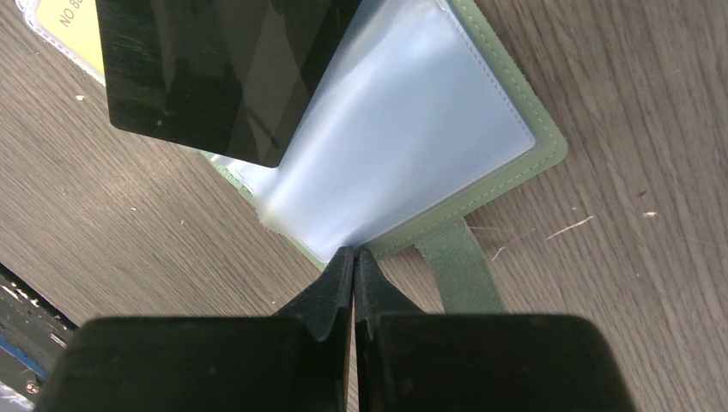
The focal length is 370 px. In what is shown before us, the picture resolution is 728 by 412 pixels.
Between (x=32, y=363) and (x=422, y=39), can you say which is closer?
(x=422, y=39)

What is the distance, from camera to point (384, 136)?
0.120 m

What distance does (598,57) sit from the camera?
0.104 metres

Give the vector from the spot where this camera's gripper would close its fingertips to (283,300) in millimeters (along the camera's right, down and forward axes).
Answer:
(-33, 25, 29)

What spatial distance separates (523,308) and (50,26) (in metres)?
0.190

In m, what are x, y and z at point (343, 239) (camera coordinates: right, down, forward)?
(-0.006, 0.011, 0.144)

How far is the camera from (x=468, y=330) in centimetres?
3.3

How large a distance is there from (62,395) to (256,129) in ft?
0.327

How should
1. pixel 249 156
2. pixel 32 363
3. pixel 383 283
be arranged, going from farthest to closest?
1. pixel 32 363
2. pixel 249 156
3. pixel 383 283

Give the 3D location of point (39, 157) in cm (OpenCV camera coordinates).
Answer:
(-13.9, -2.3, 16.0)

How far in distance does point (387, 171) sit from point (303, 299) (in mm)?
55

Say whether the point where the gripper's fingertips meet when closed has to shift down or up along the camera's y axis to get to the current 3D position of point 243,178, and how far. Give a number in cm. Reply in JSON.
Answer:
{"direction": "up", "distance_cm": 3.0}

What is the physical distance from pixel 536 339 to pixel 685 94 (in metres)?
0.115

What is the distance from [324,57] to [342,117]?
1.9cm

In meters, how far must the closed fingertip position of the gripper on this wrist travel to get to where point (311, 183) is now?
0.035

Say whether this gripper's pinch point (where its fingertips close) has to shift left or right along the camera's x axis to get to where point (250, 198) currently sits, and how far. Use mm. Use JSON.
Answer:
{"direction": "left", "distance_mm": 40}

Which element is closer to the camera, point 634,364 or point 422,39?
point 422,39

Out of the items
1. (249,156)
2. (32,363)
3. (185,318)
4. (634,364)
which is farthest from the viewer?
(32,363)

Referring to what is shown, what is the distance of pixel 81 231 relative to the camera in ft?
0.587

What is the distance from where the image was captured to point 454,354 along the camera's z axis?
3.2 cm

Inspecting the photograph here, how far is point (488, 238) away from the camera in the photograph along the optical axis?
0.141m

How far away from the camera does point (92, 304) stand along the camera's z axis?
20.8cm

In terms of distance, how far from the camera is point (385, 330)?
0.111ft

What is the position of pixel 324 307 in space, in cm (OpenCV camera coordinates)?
(-0.8, 2.2, 8.5)

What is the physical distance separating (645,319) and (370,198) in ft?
0.400

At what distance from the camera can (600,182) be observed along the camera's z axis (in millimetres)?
122
